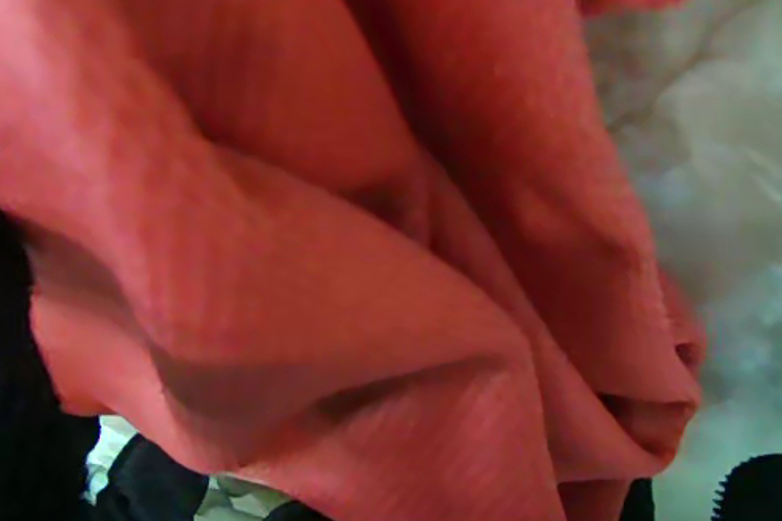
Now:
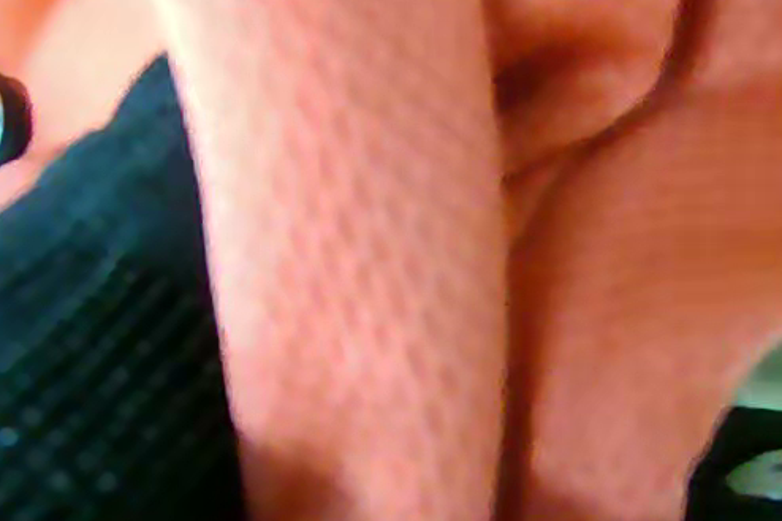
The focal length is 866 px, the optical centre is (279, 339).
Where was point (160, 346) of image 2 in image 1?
moved
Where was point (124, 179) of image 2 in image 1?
moved
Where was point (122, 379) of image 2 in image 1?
moved
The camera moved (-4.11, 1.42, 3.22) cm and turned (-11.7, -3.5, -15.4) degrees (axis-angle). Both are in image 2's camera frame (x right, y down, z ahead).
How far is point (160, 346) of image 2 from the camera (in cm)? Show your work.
Same point in image 1: it moved, so can't triangulate
Estimated depth ~ 6.2 cm
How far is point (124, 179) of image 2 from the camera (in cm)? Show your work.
Same point in image 1: it moved, so can't triangulate
Estimated depth ~ 6.6 cm
